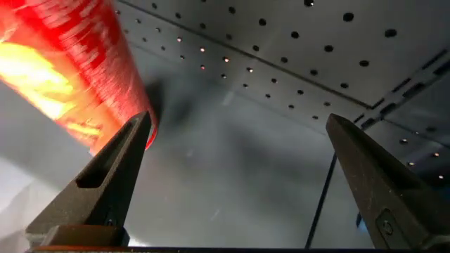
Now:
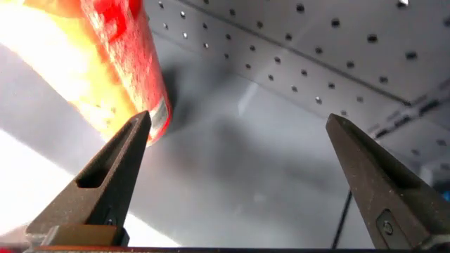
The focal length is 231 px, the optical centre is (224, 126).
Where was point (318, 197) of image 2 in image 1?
[295, 199]
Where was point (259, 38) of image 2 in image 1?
[230, 49]
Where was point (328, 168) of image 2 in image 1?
[303, 170]
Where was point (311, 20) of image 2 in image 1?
[273, 32]
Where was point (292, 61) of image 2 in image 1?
[262, 70]
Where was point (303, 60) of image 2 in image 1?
[272, 69]
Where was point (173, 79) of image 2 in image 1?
[153, 90]
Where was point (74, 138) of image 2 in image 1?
[57, 151]
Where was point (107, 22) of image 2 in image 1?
moved
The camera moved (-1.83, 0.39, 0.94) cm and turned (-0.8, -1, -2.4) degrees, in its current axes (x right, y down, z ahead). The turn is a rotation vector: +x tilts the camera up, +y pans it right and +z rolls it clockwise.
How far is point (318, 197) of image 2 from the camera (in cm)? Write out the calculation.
Match in image 1: (295, 199)
Lens distortion: small
With the camera's turn undone = (295, 199) rotated by (0.8, 1, 2.4) degrees = (296, 199)
Shift in x = 296 - 318 = -22 px
Pixels from centre = 296 - 224 = 72 px
Depth = (focal length · move right - pixels from centre · move ahead) / shift = (231 · (-1.83) - 72 · 0.94) / (-22) = (-422.73 - 67.68) / (-22) = -490.41 / (-22) = 22.3 cm
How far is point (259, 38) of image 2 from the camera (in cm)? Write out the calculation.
Match in image 1: (230, 49)
Lens distortion: small
With the camera's turn undone = (230, 49) rotated by (0.8, 1, 2.4) degrees = (237, 46)
Shift in x = 237 - 259 = -22 px
Pixels from centre = 237 - 224 = 13 px
Depth = (focal length · move right - pixels from centre · move ahead) / shift = (231 · (-1.83) - 13 · 0.94) / (-22) = (-422.73 - 12.22) / (-22) = -434.95 / (-22) = 19.8 cm
